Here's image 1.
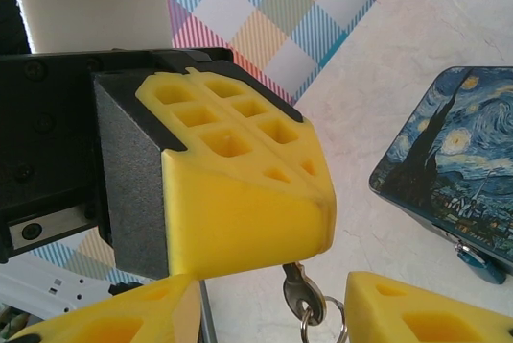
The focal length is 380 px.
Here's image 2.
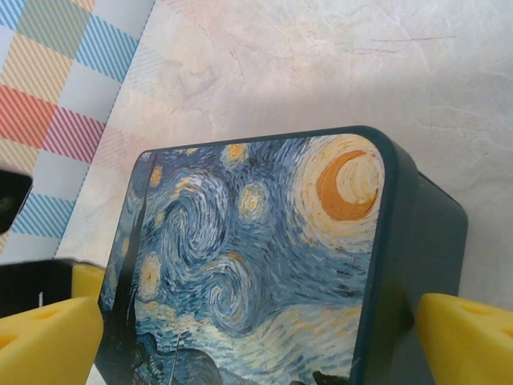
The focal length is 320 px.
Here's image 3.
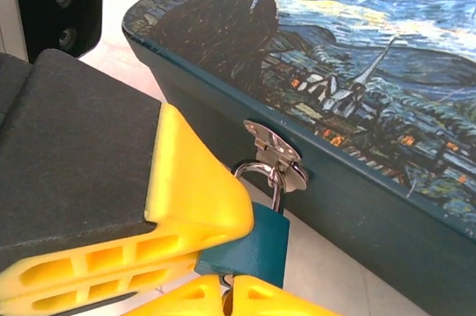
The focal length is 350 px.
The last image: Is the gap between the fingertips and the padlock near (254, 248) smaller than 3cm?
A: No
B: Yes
B: Yes
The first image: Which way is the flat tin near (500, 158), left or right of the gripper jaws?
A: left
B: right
B: right
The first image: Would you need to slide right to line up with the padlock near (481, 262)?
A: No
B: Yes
B: Yes
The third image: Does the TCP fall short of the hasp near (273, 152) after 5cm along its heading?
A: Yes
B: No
B: No
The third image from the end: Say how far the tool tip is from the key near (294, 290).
0.9cm
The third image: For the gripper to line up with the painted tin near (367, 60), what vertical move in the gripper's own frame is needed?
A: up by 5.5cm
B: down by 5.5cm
A: up by 5.5cm
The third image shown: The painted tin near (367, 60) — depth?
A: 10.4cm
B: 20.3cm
A: 10.4cm
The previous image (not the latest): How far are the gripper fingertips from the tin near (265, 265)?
1.5cm
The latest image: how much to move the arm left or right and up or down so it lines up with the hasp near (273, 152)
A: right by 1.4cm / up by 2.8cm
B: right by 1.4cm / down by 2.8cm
A: right by 1.4cm / up by 2.8cm
